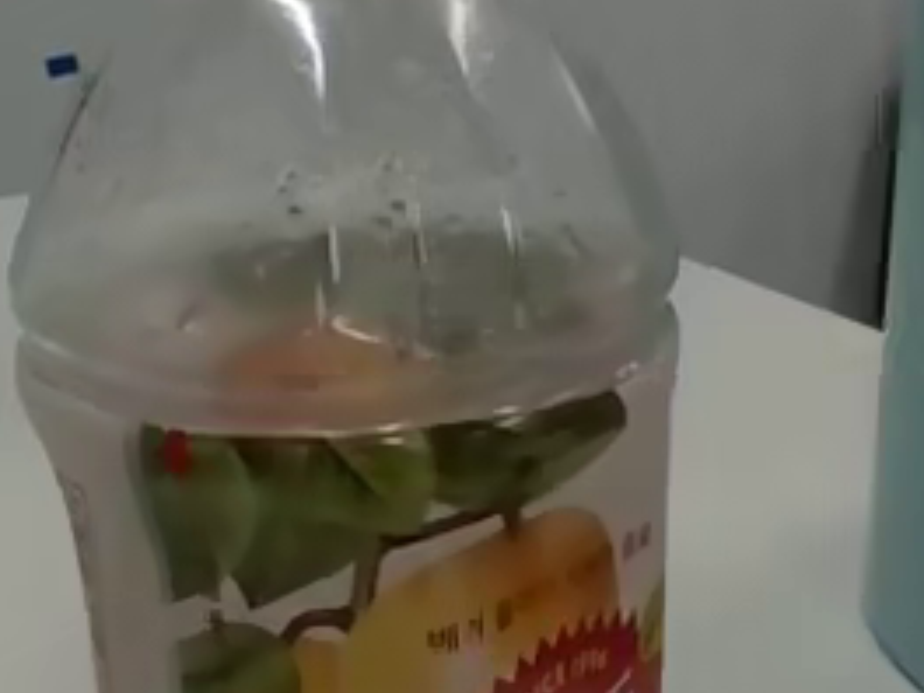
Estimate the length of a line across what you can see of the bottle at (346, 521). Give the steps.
Physical span ≈ 6.0 cm
Opposite edges: (71, 521), (666, 521)
Span in pixels = 666 - 71 = 595 px
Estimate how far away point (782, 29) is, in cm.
166.4
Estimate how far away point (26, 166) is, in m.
1.309
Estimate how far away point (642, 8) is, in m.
1.563
